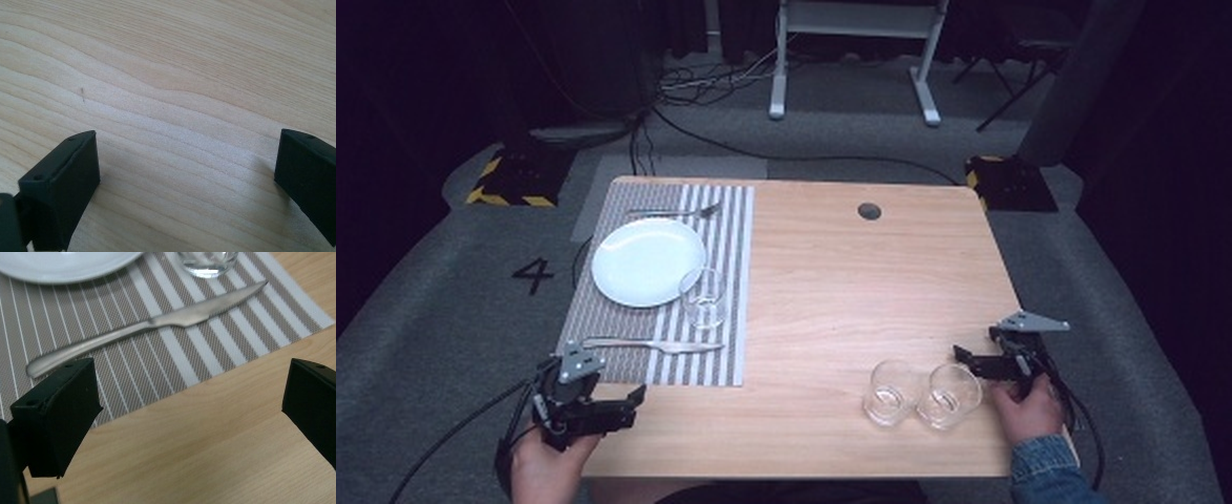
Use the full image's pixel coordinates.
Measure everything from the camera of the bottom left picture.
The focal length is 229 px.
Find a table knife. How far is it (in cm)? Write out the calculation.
Position in the image: (165, 320)
Endpoints: (27, 369), (259, 292)
Size in pixels = √((259 - 27)² + (369 - 292)²) = 244 px
Actual size ≈ 22.2 cm
Distance from the camera = focal length × actual size / size in pixels = 229 × 22.2 / 244 = 20.8 cm
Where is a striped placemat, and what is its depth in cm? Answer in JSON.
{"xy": [7, 320], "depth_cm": 21.0}
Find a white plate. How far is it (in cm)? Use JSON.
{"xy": [54, 263], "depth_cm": 23.6}
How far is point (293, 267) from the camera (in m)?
0.242
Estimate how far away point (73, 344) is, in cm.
19.3
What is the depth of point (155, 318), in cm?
20.5
